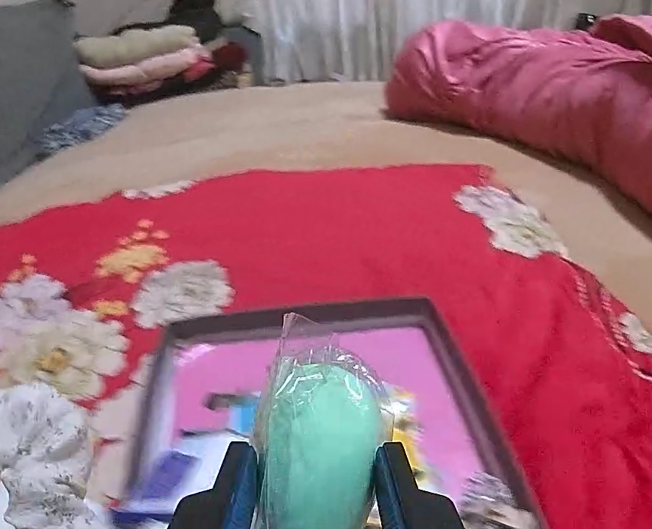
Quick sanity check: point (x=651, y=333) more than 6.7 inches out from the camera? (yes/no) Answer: yes
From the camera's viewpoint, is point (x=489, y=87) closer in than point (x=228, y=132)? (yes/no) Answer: yes
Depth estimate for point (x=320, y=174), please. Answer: 28.2 inches
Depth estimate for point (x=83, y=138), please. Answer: 51.4 inches
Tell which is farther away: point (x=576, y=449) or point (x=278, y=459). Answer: point (x=576, y=449)
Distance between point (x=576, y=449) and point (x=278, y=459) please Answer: 9.8 inches
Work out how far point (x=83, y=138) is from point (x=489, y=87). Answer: 46.2 inches
